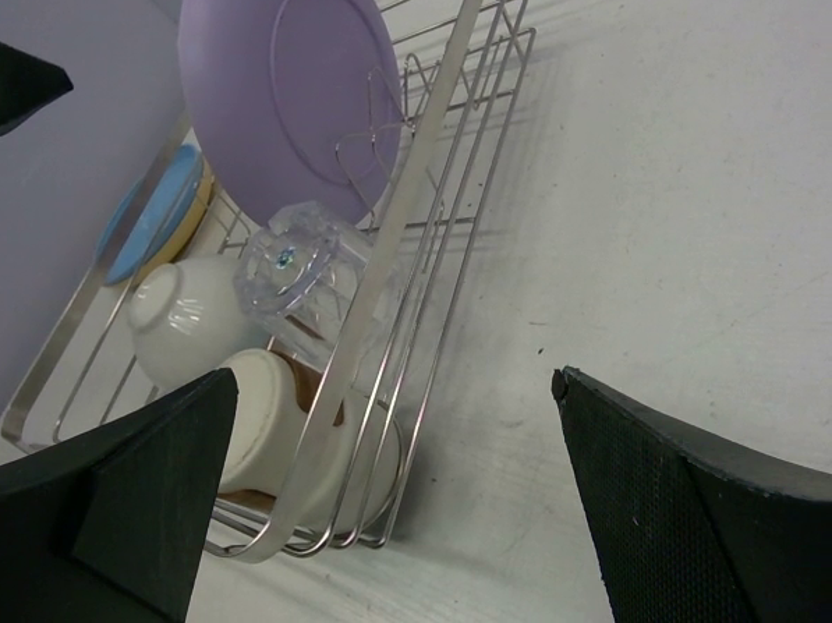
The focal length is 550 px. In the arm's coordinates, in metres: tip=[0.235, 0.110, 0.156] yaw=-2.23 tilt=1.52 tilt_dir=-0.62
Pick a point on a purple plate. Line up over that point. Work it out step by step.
Purple plate: pixel (284, 48)
Where the gripper would land: (585, 495)
Gap right in the picture ≈ -0.070 m
Gap up in the picture ≈ 0.219 m
Picture right, in the arm's axes = (cos(yaw), sin(yaw)) = (cos(-2.23), sin(-2.23)) = (-0.612, -0.790)
Picture up, in the arm's axes = (-sin(yaw), cos(yaw)) = (0.790, -0.612)
Move = gap right × picture right + gap up × picture up = -0.070 × (-0.612, -0.790) + 0.219 × (0.790, -0.612) = (0.216, -0.079) m
Goal = tip + move = (0.235, 0.110) + (0.216, -0.079) = (0.451, 0.031) m
Length of the move = √(0.216² + (-0.079)²) = 0.230 m
Lined up already (within 0.02 m)? 0.230 ≥ 0.02, so no
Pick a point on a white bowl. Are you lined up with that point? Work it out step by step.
White bowl: pixel (188, 324)
Where the gripper would land: (585, 495)
Gap right in the picture ≈ -0.217 m
Gap up in the picture ≈ 0.129 m
Picture right, in the arm's axes = (cos(yaw), sin(yaw)) = (cos(-2.23), sin(-2.23)) = (-0.612, -0.790)
Picture up, in the arm's axes = (-sin(yaw), cos(yaw)) = (0.790, -0.612)
Move = gap right × picture right + gap up × picture up = -0.217 × (-0.612, -0.790) + 0.129 × (0.790, -0.612) = (0.235, 0.092) m
Goal = tip + move = (0.235, 0.110) + (0.235, 0.092) = (0.470, 0.202) m
Length of the move = √(0.235² + 0.092²) = 0.252 m
Lined up (within 0.02 m)? 0.252 ≥ 0.02, so no
